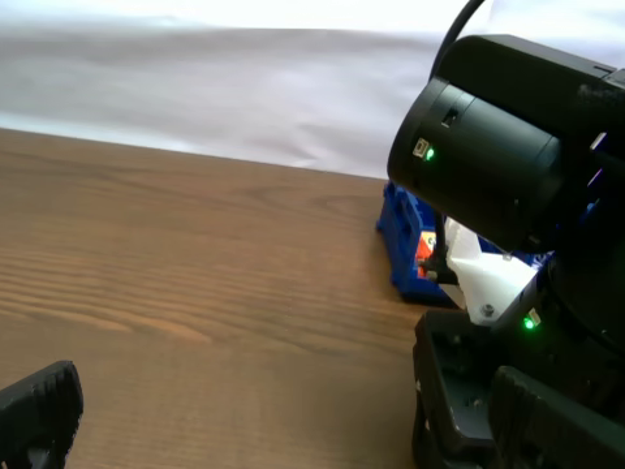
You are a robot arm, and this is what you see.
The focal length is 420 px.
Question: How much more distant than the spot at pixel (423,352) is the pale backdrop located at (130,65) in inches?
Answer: 12.9

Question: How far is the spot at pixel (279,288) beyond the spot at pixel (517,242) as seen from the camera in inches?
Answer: 9.0

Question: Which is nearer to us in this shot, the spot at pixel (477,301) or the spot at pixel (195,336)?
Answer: spot at pixel (477,301)

